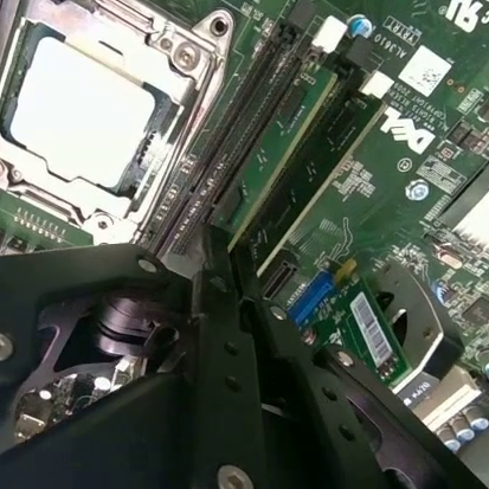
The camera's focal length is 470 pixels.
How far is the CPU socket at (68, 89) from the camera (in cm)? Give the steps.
True size ≈ 6.9 cm
Edge pixels: (3, 63), (190, 139)
Size in pixels = √((190 - 3)² + (139 - 63)²) = 202 px
Distance = focal length × true size / size in pixels = 470 × 6.9 / 202 = 16.1 cm
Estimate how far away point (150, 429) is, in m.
0.07
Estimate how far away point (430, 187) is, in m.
0.17
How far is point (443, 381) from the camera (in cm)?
21.2
